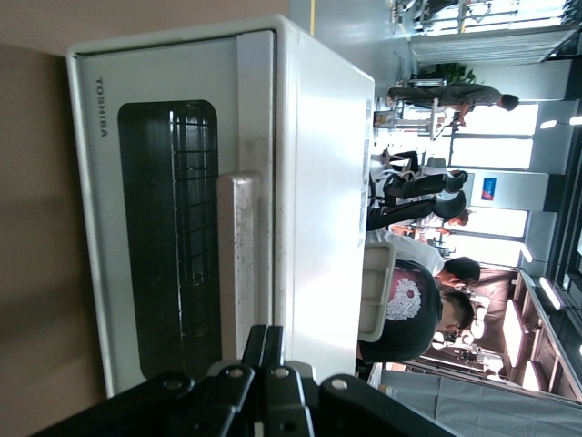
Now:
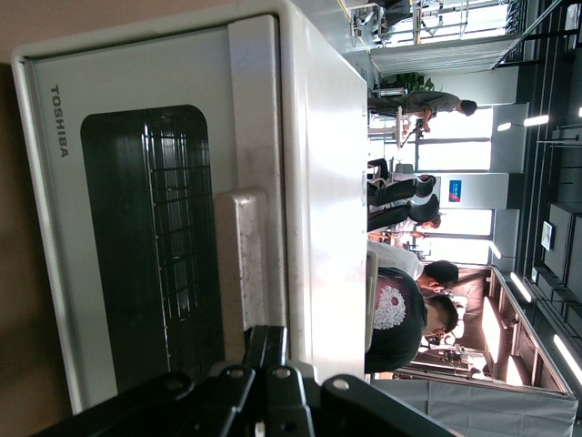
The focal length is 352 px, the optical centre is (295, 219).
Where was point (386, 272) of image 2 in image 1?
[404, 265]
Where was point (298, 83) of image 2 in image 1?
[291, 87]
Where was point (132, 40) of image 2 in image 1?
[162, 44]
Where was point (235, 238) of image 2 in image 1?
[232, 211]
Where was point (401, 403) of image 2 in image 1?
on the gripper
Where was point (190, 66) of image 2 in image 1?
[206, 68]
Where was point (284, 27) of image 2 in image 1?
[280, 42]
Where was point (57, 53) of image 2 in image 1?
[103, 51]
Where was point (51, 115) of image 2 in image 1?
[95, 101]
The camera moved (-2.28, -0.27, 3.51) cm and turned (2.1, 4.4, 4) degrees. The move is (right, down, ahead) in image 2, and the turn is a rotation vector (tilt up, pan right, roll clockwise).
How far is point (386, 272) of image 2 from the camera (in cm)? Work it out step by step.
Same point in image 1: (404, 265)
Lens distortion: small
Corrected for the turn = (404, 265) rotated by (-2.1, -4.4, -4) degrees = (379, 270)
Disparity in x = 379 - 386 = -7 px, too small to triangulate
Depth by eye ≈ 166.1 cm
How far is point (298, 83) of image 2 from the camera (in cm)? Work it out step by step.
Same point in image 1: (291, 87)
Lens distortion: small
Corrected for the turn = (291, 87) rotated by (-2.1, -4.4, -4) degrees = (255, 102)
Disparity in x = 255 - 298 = -43 px
Pixels from centre = 255 - 295 = -40 px
Depth = (focal length × move right - pixels from centre × move ahead) / disparity = (352 × (-2.28) - (-40) × 3.51) / (-43) = (-802.56 - (-140.4)) / (-43) = -662.16 / (-43) = 15.4 cm
